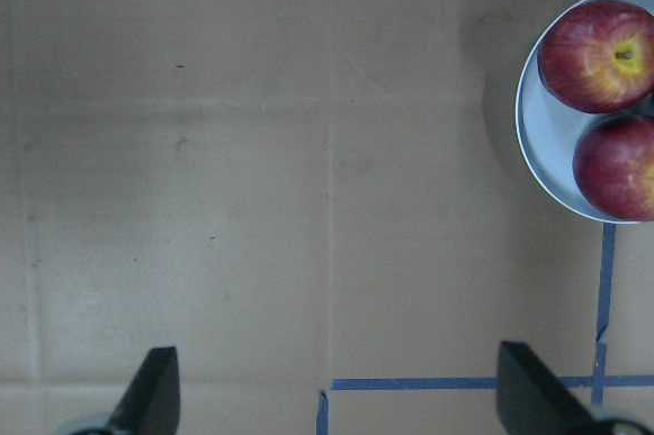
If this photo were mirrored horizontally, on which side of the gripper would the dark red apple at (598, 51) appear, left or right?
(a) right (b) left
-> (b)
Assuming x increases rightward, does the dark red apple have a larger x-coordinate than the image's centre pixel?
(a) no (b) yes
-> (b)
